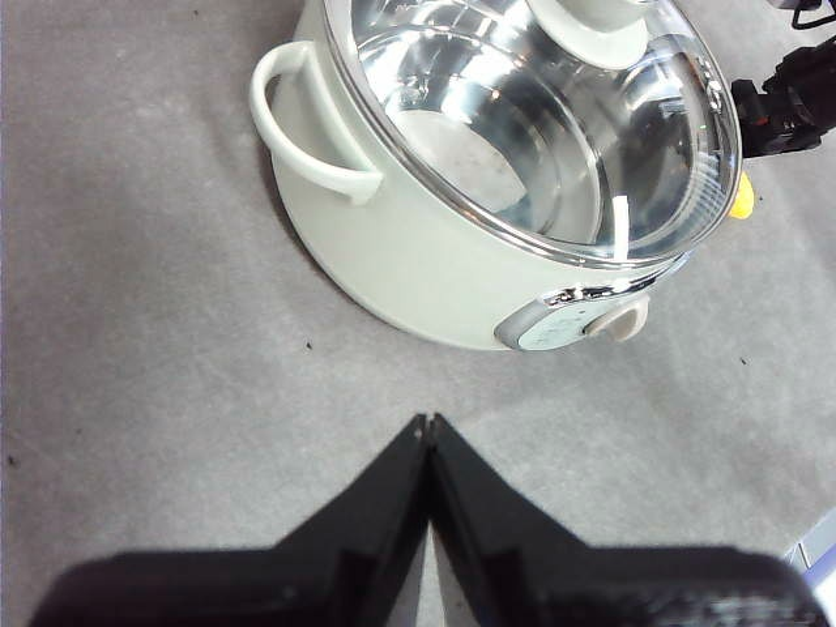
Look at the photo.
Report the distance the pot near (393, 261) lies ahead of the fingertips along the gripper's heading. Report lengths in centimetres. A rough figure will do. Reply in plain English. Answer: The forward distance from the fingertips along the gripper's pointing direction to the pot near (393, 261) is 17 cm.
